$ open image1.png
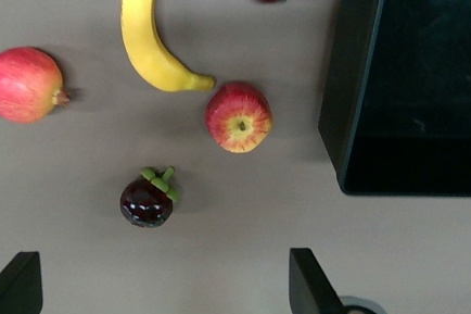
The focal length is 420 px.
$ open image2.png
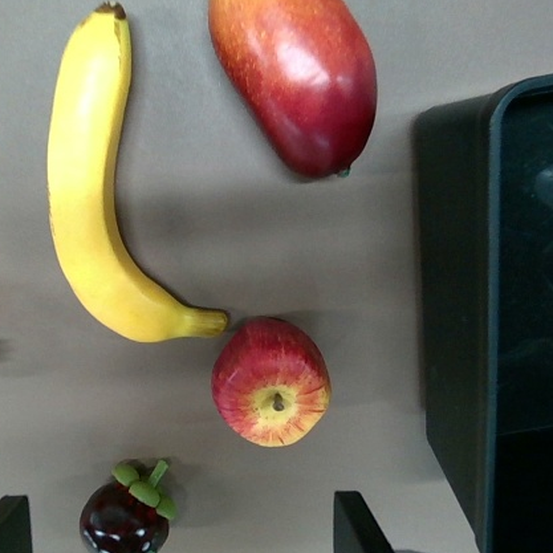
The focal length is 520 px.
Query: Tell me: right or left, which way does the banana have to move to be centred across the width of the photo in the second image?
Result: Right
